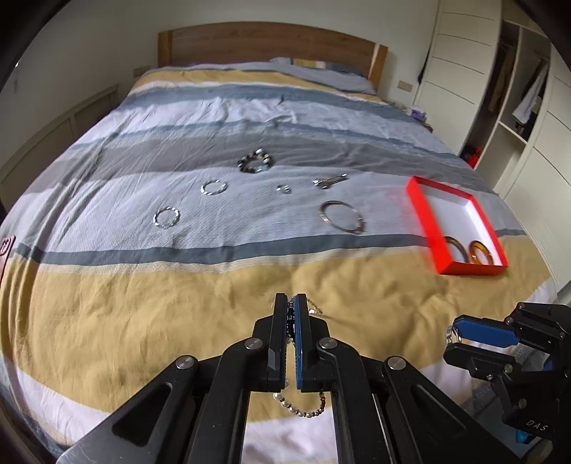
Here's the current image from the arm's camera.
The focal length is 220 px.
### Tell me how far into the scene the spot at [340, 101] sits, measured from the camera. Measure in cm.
Roughly 91.5 cm.

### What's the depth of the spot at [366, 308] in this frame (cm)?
Roughly 22.3 cm.

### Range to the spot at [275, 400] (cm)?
Roughly 15.5 cm.

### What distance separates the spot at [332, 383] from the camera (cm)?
Roughly 6.5 cm.

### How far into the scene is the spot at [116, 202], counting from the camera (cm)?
Roughly 28.1 cm.

